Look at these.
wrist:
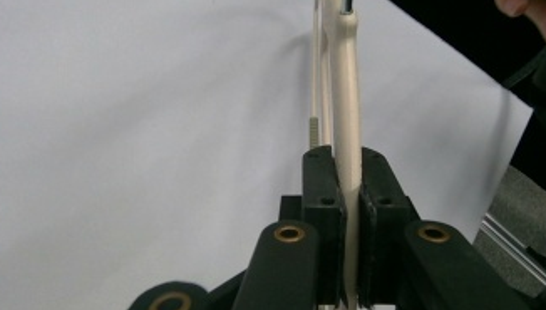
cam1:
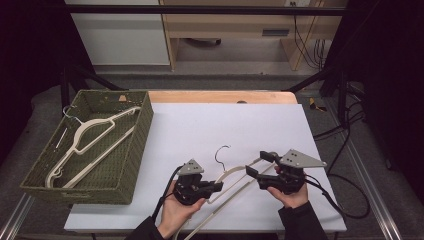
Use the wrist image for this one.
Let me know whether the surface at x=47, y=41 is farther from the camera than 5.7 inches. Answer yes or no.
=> Yes.
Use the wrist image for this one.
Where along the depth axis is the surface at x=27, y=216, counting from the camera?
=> 6.7 inches.
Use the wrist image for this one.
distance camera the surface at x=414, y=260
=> 2.6 inches.
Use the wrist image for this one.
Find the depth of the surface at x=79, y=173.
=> 7.4 inches.
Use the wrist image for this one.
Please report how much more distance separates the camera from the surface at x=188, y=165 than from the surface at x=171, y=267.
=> 1.4 inches.
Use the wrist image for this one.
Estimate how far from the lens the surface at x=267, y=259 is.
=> 2.6 inches.
